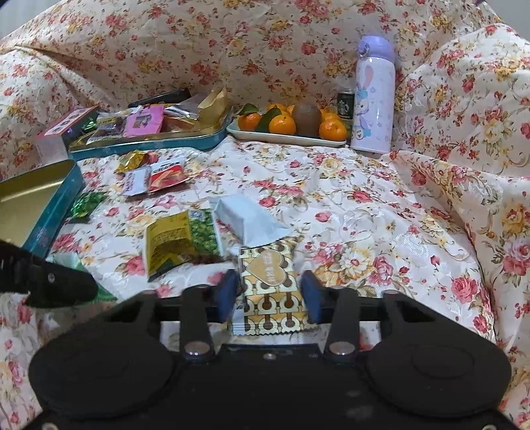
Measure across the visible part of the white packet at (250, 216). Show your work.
Physical size ~ 3.0 cm
Opposite edges: (236, 235), (259, 205)
Size in pixels = sqrt((259 - 236)**2 + (235 - 205)**2) = 38 px
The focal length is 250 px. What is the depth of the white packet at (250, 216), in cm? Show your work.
Distance = focal length * physical size / size in pixels = 250 * 3.0 / 38 = 19.7 cm
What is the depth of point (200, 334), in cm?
6.1
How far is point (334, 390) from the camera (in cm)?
4.2
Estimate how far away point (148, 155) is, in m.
0.31
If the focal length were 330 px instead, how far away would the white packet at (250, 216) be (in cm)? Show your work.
Distance = focal length * physical size / size in pixels = 330 * 3.0 / 38 = 26.1 cm
